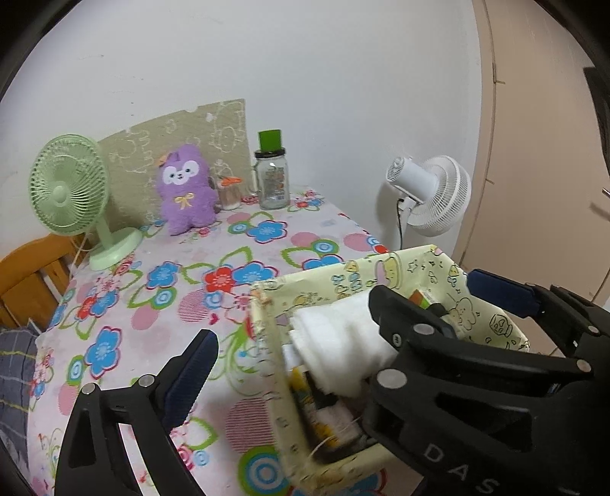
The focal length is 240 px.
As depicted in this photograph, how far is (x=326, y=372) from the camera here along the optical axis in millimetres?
145

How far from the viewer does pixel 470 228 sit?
3.338 feet

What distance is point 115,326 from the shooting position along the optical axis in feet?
0.876

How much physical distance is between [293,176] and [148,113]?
465 millimetres

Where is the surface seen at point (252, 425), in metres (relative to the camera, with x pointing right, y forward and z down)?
(-0.052, 0.180, 0.149)

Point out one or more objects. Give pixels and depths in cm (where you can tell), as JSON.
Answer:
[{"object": "green lid", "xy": [270, 140], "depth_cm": 45.6}, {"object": "white rolled towel", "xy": [339, 343], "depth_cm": 15.5}, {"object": "green desk fan", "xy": [71, 191]}, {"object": "purple plush toy", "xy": [184, 189], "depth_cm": 45.3}, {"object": "yellow cartoon-print fabric basket", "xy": [336, 284], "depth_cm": 20.8}, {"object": "small jar", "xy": [229, 191], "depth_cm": 53.4}]

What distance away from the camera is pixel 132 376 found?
20.7cm

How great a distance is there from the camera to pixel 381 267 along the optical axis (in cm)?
21.6

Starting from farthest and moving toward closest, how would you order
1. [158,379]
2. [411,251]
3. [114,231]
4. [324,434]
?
[114,231], [411,251], [324,434], [158,379]

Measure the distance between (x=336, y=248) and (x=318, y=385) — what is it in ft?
0.924

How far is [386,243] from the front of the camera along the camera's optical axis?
38.59 inches

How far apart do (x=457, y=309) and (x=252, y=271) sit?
11.42 inches

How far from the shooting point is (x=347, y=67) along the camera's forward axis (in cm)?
50.9

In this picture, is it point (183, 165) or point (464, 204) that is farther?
point (464, 204)

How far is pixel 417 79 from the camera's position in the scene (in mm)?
584

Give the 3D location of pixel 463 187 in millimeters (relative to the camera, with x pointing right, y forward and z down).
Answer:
(457, 553, -232)

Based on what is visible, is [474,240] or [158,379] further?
[474,240]

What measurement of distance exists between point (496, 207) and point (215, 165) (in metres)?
1.176
